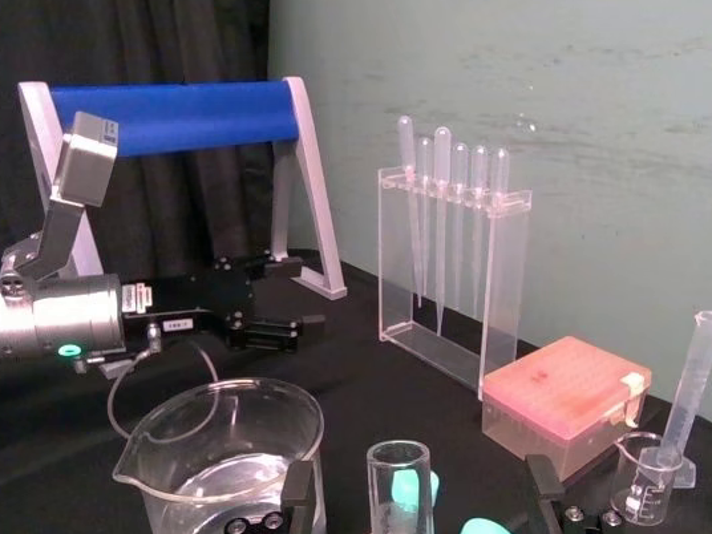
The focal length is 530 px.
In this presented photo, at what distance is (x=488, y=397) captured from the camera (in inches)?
16.06

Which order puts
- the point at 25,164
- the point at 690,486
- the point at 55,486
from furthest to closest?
1. the point at 25,164
2. the point at 55,486
3. the point at 690,486

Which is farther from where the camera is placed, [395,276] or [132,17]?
[132,17]

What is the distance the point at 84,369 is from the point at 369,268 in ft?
2.902

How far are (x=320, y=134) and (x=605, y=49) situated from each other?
751mm

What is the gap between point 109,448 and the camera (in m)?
0.432

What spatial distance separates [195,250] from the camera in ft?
3.630

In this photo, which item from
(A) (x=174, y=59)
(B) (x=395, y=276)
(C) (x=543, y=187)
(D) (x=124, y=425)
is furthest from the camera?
(A) (x=174, y=59)

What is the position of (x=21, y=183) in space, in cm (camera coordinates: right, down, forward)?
(-66.1, -16.3, 108.1)

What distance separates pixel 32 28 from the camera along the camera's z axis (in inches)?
40.46

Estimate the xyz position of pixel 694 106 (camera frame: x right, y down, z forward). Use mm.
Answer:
(408, -194, 611)

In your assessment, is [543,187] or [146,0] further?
[146,0]

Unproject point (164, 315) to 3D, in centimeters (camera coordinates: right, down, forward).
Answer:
(-14.2, 3.6, 39.5)

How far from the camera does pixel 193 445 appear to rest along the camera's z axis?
0.298 m

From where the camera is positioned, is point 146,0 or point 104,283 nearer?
point 104,283

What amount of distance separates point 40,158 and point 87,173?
0.247 m

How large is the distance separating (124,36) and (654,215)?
0.953 m

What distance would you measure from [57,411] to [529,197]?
0.459 meters

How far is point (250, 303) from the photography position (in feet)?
1.370

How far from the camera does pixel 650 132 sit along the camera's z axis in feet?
2.165

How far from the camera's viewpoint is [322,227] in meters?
0.682

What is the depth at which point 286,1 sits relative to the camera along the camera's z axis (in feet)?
4.246

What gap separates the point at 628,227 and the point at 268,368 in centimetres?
52.5
